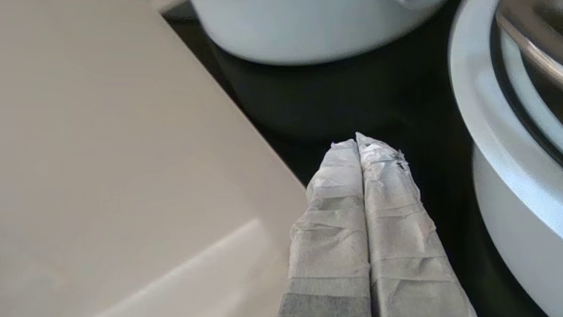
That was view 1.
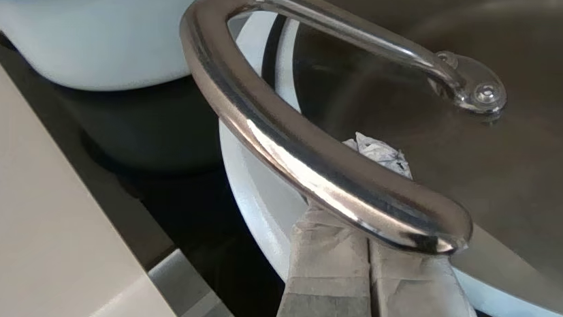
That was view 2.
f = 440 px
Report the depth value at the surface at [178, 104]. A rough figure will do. 15 in
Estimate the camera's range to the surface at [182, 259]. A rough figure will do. 11 in
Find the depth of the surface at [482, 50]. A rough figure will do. 12 in
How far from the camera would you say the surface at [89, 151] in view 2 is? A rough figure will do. 15 in
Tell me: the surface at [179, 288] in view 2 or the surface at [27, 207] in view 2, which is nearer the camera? the surface at [179, 288] in view 2
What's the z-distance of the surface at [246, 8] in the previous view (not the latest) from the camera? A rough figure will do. 17 in
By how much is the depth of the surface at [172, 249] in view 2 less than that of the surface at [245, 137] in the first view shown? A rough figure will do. 5 in
